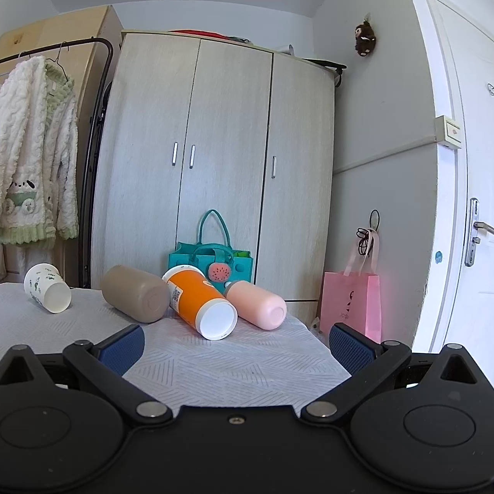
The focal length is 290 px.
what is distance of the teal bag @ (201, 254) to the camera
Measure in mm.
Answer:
Approximately 981 mm.
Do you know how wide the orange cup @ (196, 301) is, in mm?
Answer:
64 mm, roughly.
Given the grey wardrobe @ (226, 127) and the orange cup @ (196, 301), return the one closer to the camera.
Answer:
It looks like the orange cup is nearer.
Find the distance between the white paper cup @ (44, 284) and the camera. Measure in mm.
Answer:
Its depth is about 372 mm.
